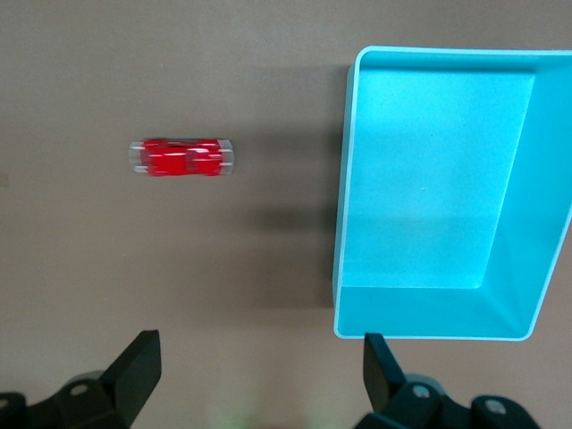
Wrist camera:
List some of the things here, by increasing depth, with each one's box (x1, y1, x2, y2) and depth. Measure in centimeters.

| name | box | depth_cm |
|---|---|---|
| red toy car | [130, 138, 233, 176] | 40.7 |
| blue plastic bin | [333, 46, 572, 341] | 45.7 |

